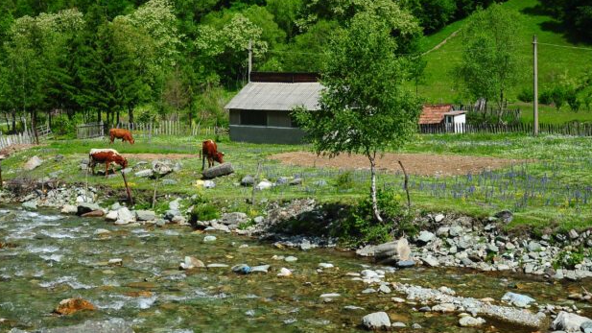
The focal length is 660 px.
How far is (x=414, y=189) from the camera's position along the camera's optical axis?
33.2 meters

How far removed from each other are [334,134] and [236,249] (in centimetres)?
660

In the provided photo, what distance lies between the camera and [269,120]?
60.4 m

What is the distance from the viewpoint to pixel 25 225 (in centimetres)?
3241

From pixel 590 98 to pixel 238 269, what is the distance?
62.8 meters

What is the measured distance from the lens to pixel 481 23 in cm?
7351

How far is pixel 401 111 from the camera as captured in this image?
93.9ft

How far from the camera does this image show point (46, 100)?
68.9 m

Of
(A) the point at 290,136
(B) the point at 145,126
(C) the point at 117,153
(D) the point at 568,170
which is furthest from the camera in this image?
(B) the point at 145,126

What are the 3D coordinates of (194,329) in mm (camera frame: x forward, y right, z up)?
(17666, -2738, -4382)

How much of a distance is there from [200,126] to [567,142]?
130 ft

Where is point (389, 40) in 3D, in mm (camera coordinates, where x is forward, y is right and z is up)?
(29414, 4143, 5611)

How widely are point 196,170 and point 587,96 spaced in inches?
2018

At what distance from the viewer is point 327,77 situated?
2965 centimetres

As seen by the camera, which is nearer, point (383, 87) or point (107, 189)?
point (383, 87)

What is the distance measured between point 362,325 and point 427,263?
7567mm

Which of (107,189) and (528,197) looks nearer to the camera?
(528,197)

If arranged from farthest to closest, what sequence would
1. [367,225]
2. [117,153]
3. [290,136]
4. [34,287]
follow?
[290,136] > [117,153] > [367,225] > [34,287]

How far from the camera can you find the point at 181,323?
18.1 m

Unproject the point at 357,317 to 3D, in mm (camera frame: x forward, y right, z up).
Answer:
(18919, 1750, -4303)

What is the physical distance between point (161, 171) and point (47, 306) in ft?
76.5

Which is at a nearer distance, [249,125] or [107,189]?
[107,189]

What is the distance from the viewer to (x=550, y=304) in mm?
19897
